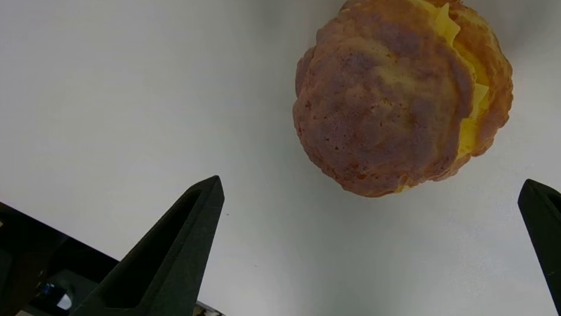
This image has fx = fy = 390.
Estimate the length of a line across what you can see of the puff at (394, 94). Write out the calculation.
Physical span ≈ 7.4 cm
Edge pixels: (296, 94), (513, 94)
Apparent span = 513 - 296 = 217 px
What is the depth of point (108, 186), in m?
0.232
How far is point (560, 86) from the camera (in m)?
0.157
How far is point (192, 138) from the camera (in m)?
0.201
